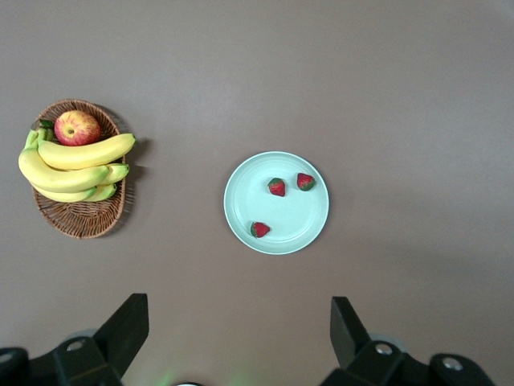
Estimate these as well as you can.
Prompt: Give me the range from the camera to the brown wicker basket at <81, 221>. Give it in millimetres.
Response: about 662 mm

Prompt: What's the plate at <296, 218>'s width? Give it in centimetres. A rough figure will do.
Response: about 20 cm

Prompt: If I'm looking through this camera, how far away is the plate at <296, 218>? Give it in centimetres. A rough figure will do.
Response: about 61 cm

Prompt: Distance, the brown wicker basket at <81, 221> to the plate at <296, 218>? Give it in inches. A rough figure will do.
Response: about 18 in

